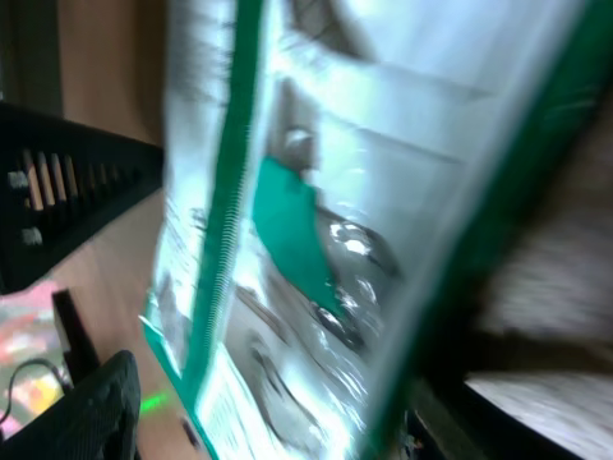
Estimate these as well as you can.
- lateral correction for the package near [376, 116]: Right.
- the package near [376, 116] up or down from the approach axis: Up.
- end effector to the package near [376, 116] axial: 2cm.
